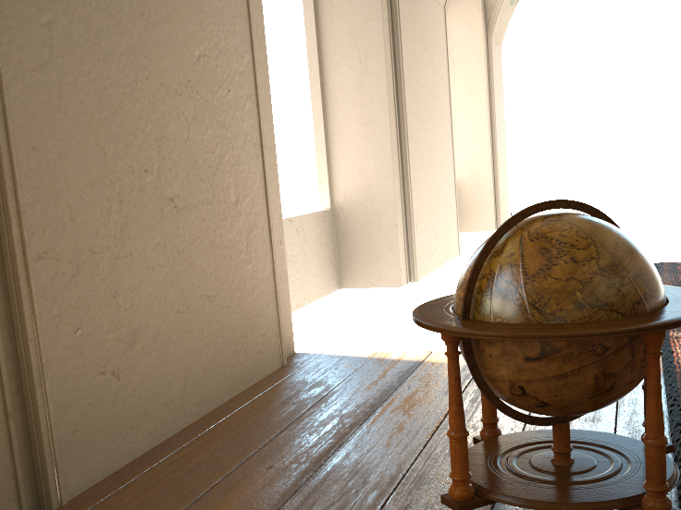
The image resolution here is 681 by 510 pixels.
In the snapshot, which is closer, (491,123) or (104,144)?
(104,144)

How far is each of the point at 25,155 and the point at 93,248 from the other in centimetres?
72

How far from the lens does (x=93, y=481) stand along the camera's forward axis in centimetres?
458

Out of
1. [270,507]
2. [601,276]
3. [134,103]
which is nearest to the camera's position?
[601,276]

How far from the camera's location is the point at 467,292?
11.4 ft

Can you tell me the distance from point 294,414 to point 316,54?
6.68 metres

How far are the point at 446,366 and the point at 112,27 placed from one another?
361cm

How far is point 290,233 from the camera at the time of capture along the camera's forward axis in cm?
998

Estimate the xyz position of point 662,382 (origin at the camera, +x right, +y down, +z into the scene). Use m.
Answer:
(2.24, 0.89, 5.75)

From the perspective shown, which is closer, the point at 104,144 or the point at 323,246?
the point at 104,144

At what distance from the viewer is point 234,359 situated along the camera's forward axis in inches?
248

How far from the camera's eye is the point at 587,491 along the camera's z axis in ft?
11.2

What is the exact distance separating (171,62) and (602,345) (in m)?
3.64

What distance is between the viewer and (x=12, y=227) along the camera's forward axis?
13.4 ft

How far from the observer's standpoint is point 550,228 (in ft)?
11.3

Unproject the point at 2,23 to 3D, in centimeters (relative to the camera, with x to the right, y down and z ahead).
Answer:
(-169, -116, 412)

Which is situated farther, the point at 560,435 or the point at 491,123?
the point at 491,123

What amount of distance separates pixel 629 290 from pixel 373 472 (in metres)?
1.83

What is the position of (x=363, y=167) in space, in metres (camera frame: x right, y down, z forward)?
(0.30, -1.18, 11.22)

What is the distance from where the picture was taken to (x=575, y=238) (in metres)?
3.39

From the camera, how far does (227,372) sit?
6173 millimetres

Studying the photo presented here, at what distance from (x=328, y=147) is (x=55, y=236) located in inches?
284

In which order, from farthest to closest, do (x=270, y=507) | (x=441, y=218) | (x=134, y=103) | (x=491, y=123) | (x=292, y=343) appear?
(x=491, y=123), (x=441, y=218), (x=292, y=343), (x=134, y=103), (x=270, y=507)
